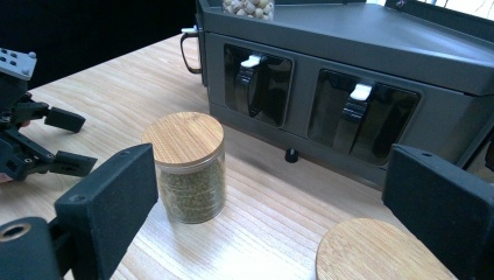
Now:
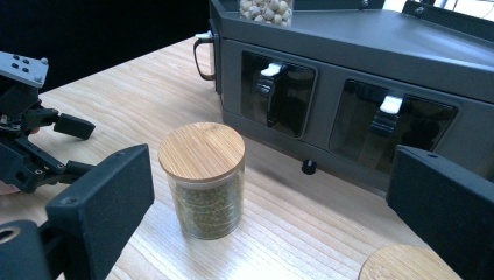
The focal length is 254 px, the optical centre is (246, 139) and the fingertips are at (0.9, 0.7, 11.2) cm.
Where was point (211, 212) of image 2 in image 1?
[193, 196]
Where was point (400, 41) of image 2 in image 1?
[375, 32]
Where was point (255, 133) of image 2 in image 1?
[240, 124]
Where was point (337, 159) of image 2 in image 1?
[315, 146]
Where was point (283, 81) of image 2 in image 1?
[265, 72]
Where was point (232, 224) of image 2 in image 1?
[215, 209]
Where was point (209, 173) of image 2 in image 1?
[188, 158]
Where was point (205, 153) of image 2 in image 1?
[185, 140]
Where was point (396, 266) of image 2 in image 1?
[354, 236]
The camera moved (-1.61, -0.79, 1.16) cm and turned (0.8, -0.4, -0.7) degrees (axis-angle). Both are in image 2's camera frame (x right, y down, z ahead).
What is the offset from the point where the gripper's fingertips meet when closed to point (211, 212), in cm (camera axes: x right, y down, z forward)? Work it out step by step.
In image 1: (193, 196)
Lens distortion: small
Corrected for the turn = (193, 196) rotated by (-0.8, 0.4, 0.7) degrees = (194, 199)
Disparity in x = 194 - 211 = -17 px
Pixels from centre = 194 - 246 = -52 px
Depth = (focal length * move right - pixels from centre * move ahead) / disparity = (254 * (-1.61) - (-52) * 1.16) / (-17) = (-408.94 - (-60.32)) / (-17) = -348.62 / (-17) = 20.5 cm
Right of the camera = (x - centre x) * depth / focal length = (211 - 246) * 20.5 / 254 = -2.8 cm
Down from the camera = (y - centre y) * depth / focal length = (212 - 139) * 20.5 / 254 = 5.9 cm
Offset = (right, down, depth) - fingertips = (-2.8, 5.9, 20.5) - (0.9, 0.7, 11.2) = (-3.7, 5.2, 9.3) cm
Between the fingers? no
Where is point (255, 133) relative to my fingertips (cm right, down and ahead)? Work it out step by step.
In image 1: (240, 124)
Lens distortion: small
Corrected for the turn = (240, 124) rotated by (-0.8, 0.4, 0.7) degrees = (242, 127)
Disparity in x = 242 - 255 = -13 px
Pixels from centre = 242 - 246 = -4 px
Depth = (focal length * move right - pixels from centre * move ahead) / disparity = (254 * (-1.61) - (-4) * 1.16) / (-13) = (-408.94 - (-4.64)) / (-13) = -404.3 / (-13) = 31.1 cm
Right of the camera = (x - centre x) * depth / focal length = (255 - 246) * 31.1 / 254 = 1.1 cm
Down from the camera = (y - centre y) * depth / focal length = (133 - 139) * 31.1 / 254 = -0.7 cm
Offset = (right, down, depth) - fingertips = (1.1, -0.7, 31.1) - (0.9, 0.7, 11.2) = (0.2, -1.4, 19.9) cm
Between the fingers? no
